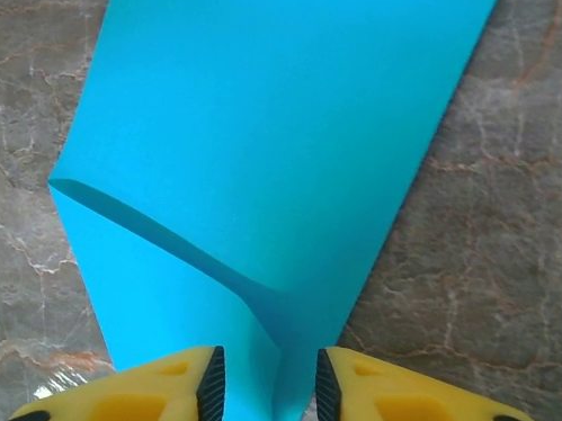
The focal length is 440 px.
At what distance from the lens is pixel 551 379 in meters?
0.087

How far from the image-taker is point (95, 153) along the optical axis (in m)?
0.126

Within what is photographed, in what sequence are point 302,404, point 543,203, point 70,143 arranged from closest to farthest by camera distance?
1. point 543,203
2. point 302,404
3. point 70,143

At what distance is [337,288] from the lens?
0.329ft

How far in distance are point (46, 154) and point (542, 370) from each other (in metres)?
0.142

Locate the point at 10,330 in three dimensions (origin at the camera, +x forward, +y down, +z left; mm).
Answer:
(147, 41, 92)

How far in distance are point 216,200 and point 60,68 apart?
6.7 centimetres

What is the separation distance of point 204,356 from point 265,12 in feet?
0.254

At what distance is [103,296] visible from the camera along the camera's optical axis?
5.04 inches

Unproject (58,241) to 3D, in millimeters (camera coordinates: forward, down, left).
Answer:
(135, 10, 70)

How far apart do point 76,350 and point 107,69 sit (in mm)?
86

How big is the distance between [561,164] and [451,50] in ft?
0.100

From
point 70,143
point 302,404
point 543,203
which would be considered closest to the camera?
point 543,203

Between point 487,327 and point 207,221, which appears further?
point 207,221

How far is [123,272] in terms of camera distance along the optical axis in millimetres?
124

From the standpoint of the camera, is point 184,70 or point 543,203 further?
point 184,70

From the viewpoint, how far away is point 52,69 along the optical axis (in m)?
0.131

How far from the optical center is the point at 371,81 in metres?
0.094

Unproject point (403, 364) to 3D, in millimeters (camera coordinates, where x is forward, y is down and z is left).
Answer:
(98, 34, -27)

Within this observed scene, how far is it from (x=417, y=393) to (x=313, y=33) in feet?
0.248

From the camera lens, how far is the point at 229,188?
0.109 metres

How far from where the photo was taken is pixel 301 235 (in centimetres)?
10.3
